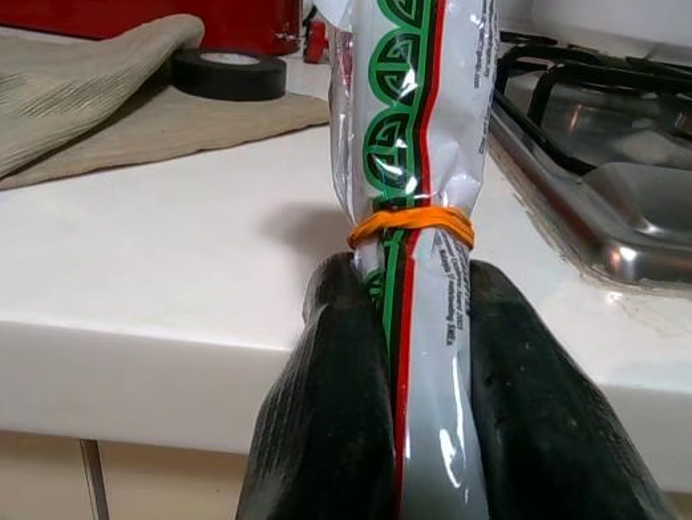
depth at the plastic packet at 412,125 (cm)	9
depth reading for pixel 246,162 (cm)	23
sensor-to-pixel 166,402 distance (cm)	13
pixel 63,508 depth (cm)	18
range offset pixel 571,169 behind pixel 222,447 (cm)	10
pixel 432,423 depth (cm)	7
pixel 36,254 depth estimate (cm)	15
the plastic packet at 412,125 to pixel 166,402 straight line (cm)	9
